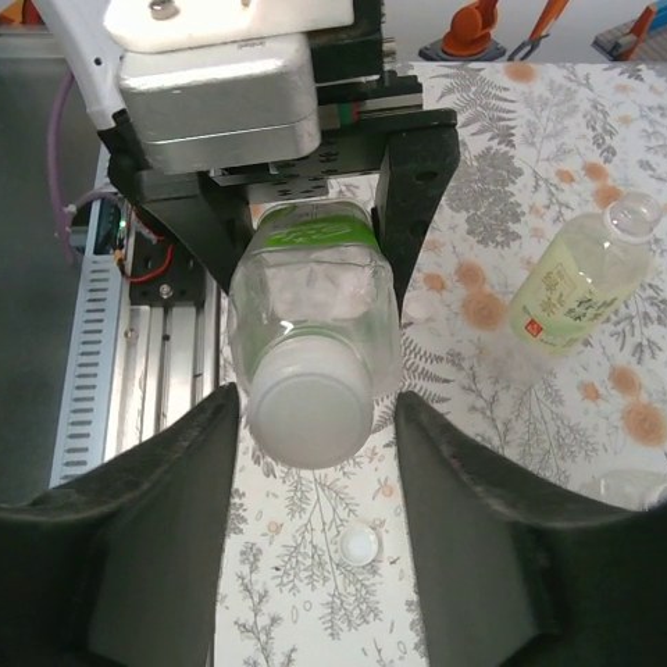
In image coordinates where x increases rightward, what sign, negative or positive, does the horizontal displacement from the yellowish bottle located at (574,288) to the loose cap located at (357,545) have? Negative.
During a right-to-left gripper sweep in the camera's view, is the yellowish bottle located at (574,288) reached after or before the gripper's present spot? Before.
